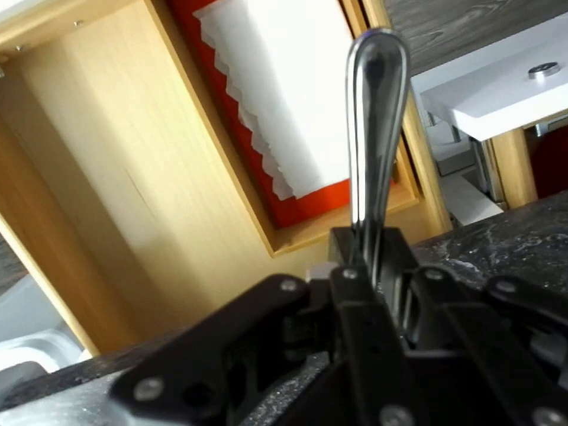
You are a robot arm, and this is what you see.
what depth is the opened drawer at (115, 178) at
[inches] Approximately 18.1 in
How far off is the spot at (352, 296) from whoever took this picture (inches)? Approximately 4.5 in
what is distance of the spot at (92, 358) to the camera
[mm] Approximately 402 mm
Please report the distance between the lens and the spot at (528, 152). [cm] Approximately 37.0 cm
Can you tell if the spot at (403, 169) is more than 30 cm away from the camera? Yes
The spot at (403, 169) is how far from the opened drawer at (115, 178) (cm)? Approximately 29.4 cm
